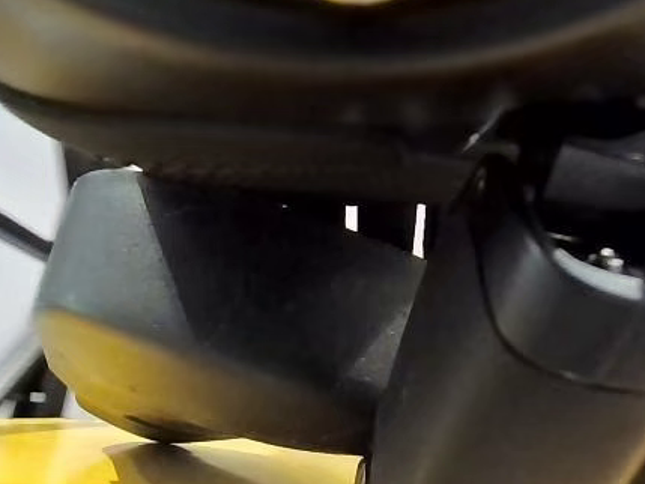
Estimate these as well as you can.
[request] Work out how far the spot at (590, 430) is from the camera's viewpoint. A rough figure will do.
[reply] 0.06m.
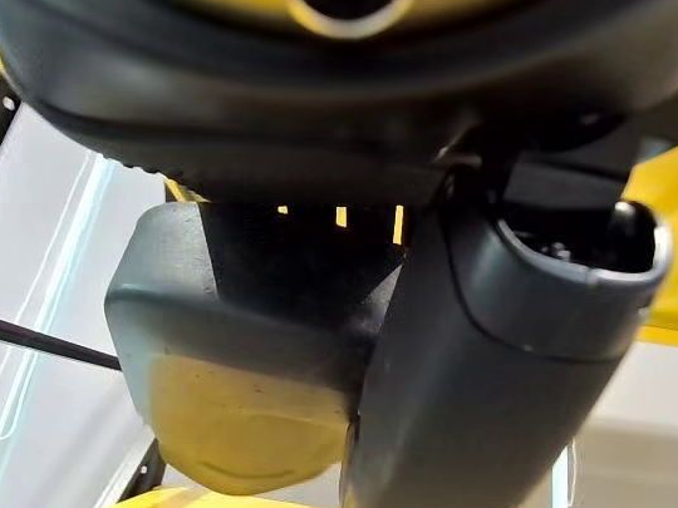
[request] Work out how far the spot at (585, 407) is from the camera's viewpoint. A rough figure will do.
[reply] 0.07m.
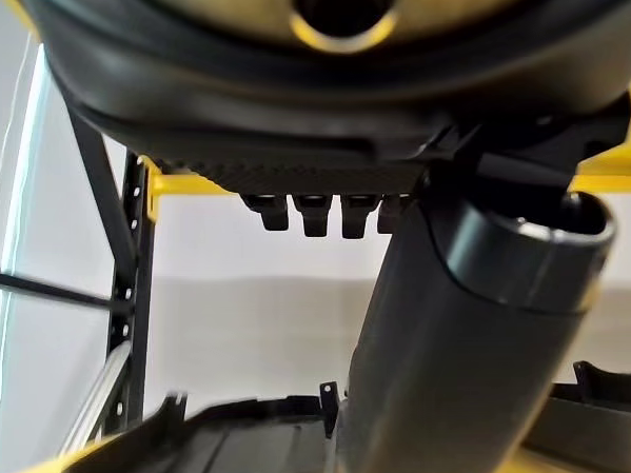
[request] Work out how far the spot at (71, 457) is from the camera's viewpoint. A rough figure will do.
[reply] 0.17m.
